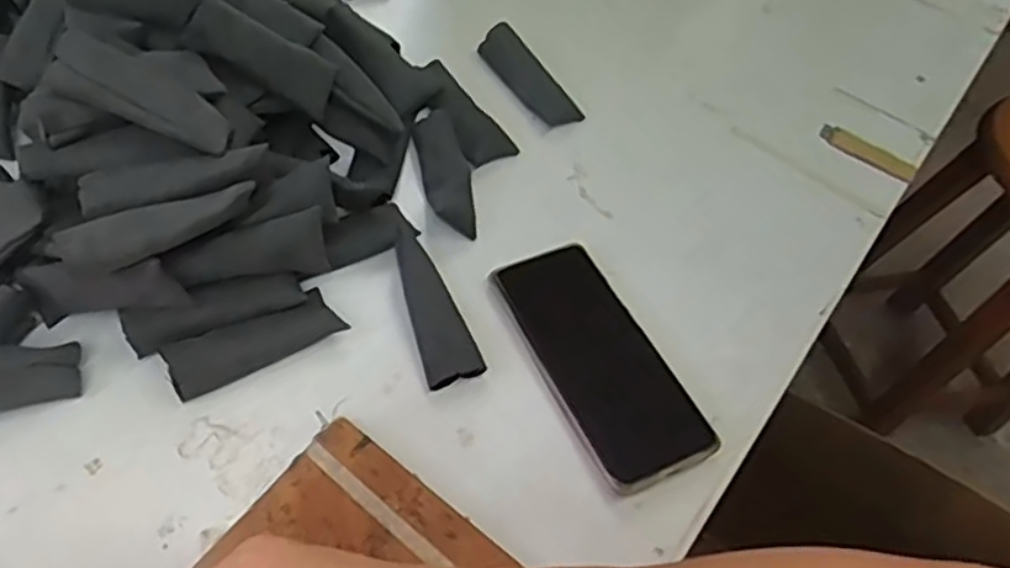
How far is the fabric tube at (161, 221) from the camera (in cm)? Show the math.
Edges: (42, 252), (253, 192)
Actual span ≈ 12.0 cm
Span in the image = sqrt((253 - 42)^2 + (252 - 192)^2) = 219 px
Focal length ≈ 790 px
Distance = focal length * actual span / span in the image = 790 * 12.0 / 219 = 43.3 cm
